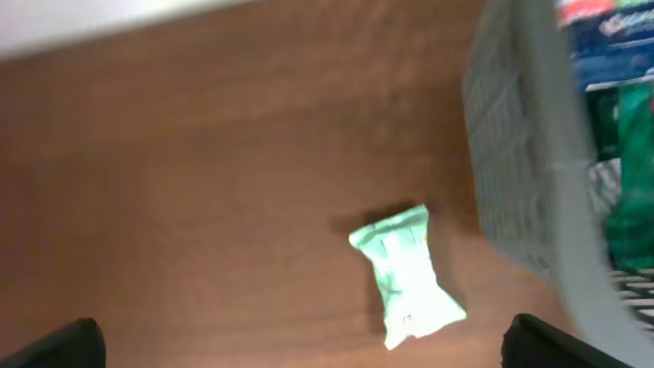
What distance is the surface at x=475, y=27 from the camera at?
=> 46.3 cm
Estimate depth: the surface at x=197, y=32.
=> 49.7 cm
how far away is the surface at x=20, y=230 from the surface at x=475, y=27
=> 60.4 cm
